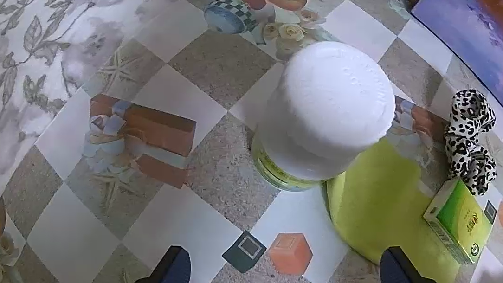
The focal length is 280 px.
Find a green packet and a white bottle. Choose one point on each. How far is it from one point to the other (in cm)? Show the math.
Green packet: at (453, 215), depth ≈ 20.0 cm
White bottle: at (332, 106), depth ≈ 10.8 cm
Offset in the image plane ≈ 13.3 cm
Depth offset = 20.0 - 10.8 = 9.2 cm
Total distance = sqrt(offset in the image plane^2 + depth offset^2) = sqrt(13.3^2 + 9.2^2) = 16.2 cm
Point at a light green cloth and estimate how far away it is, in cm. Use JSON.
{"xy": [378, 204], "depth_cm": 21.2}
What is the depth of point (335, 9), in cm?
25.1
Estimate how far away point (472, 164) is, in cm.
21.8
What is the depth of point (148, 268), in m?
0.172
